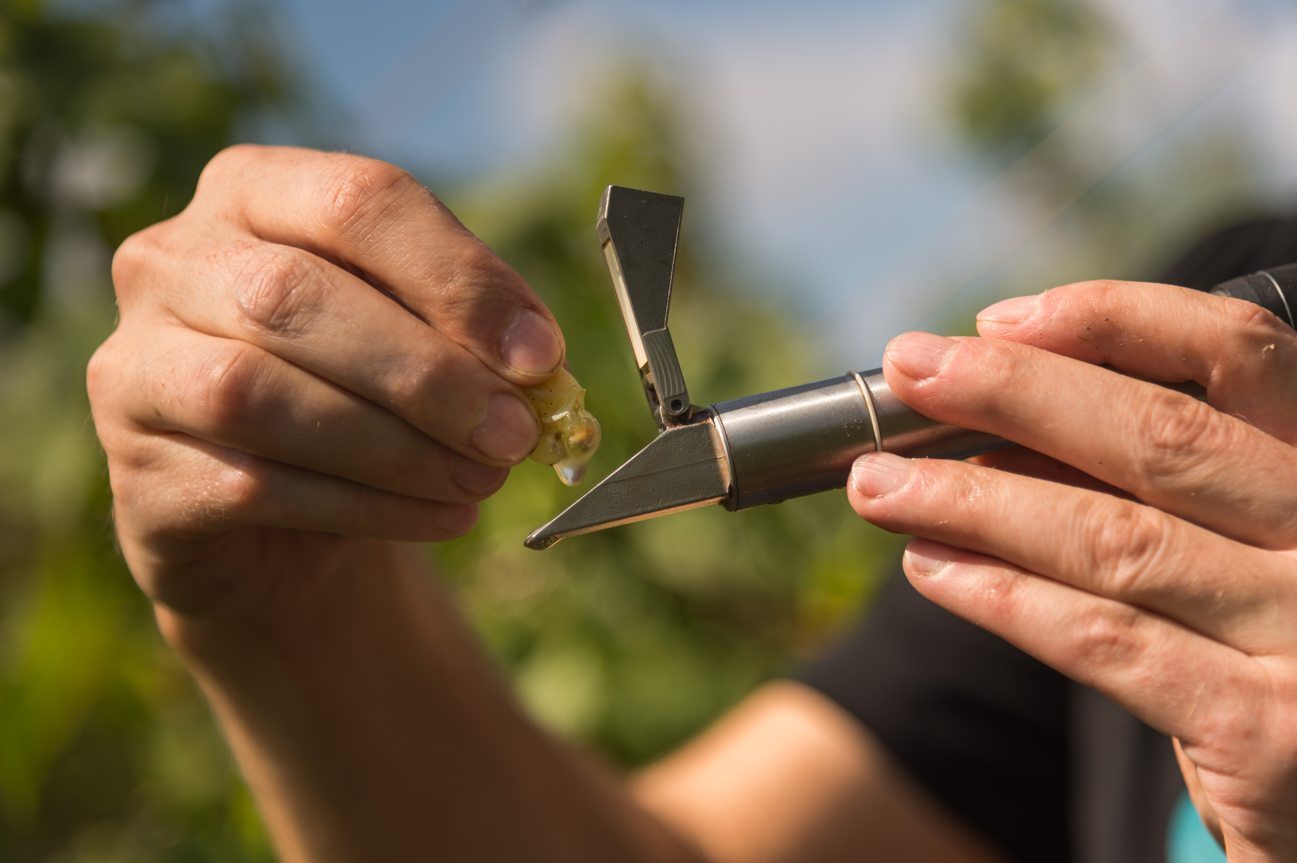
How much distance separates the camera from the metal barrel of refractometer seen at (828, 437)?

The camera's distance to the metal barrel of refractometer seen at (828, 437) comes out to 22.6 centimeters.

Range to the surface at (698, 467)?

The surface at (698, 467) is at a depth of 22.6 centimeters.

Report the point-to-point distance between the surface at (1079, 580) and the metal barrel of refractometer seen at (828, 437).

Measured point to point, the surface at (1079, 580) and the metal barrel of refractometer seen at (828, 437) are 6.4 centimeters apart.

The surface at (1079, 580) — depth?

The camera sees the surface at (1079, 580) at a depth of 22.6 centimeters.

